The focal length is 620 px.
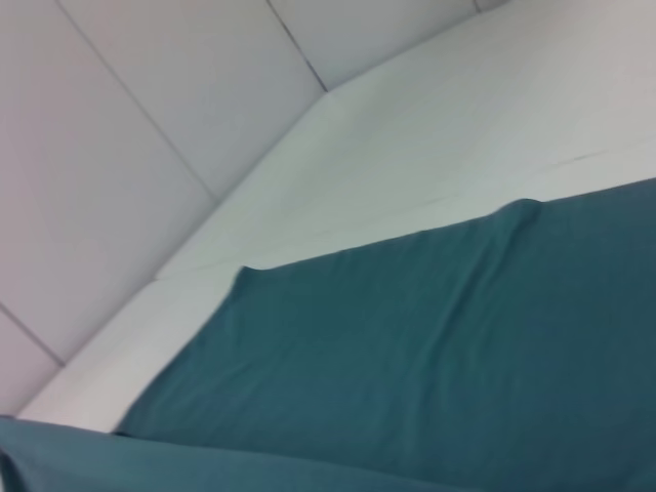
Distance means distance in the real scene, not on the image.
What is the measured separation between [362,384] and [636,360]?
18.2cm

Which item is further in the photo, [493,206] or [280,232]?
[280,232]

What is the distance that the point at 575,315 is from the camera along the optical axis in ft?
1.18

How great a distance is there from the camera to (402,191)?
680 mm

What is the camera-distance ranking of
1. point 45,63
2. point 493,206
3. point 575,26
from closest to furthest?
point 493,206 → point 575,26 → point 45,63

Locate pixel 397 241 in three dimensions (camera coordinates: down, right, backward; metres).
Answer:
(-0.006, 0.060, -0.586)

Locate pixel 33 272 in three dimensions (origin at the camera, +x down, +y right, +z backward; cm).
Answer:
(3.5, -43.7, -91.2)

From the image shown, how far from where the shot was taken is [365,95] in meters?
1.13

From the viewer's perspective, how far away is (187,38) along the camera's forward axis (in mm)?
1133

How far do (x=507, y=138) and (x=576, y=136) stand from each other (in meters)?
0.09

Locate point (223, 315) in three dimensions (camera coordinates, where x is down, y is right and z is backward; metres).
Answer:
(0.075, -0.122, -0.689)

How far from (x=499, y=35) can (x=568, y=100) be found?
0.36m

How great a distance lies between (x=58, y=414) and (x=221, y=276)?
0.26 meters

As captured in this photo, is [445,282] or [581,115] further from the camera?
[581,115]

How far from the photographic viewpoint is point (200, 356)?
642 millimetres

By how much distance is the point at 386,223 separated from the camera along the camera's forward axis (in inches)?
24.98

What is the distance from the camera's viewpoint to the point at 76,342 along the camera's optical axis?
0.94 meters

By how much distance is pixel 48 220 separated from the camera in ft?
3.07

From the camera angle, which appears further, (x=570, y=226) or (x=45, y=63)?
(x=45, y=63)

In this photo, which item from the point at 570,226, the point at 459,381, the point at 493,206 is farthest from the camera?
the point at 493,206

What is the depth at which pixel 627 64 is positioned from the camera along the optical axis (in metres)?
0.59

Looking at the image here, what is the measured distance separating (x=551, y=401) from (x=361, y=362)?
0.16 metres

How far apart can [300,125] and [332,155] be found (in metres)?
0.32
